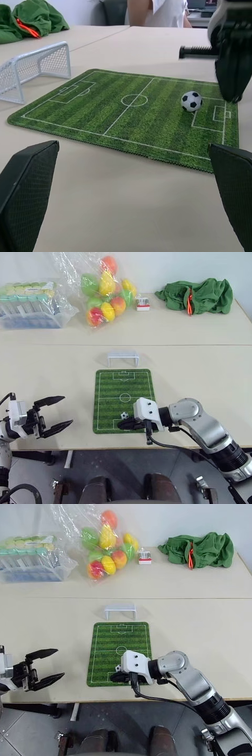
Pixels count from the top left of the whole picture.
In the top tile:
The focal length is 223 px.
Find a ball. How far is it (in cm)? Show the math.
Location: (191, 101)
Opposite edges: (180, 101), (202, 101)
Apparent size = 202 - 180 = 22 px
True size ≈ 2.4 cm
Distance from the camera = focal length * true size / apparent size = 223 * 2.4 / 22 = 24.3 cm
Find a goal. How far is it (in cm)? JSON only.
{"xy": [30, 70], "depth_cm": 37.8}
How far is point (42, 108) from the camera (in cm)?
27.1
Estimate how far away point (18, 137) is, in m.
0.222
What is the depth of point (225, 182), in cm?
8.8
